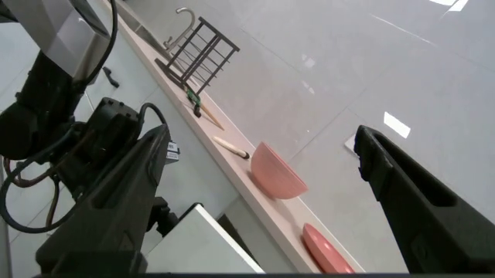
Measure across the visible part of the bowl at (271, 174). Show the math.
Actual size ≈ 12.8 cm
Opposite edges: (252, 155), (294, 197)
Apparent size = √((294 - 252)² + (197 - 155)²) = 59 px
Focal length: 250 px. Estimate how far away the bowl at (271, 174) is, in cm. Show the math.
Depth = focal length · actual size / apparent size = 250 · 12.8 / 59 = 54.2 cm
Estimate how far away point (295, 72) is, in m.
1.236
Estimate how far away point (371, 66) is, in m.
1.073
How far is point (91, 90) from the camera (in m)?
0.890
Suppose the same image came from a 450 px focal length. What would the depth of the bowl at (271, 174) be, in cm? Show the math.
Depth = focal length · actual size / apparent size = 450 · 12.8 / 59 = 97.6 cm
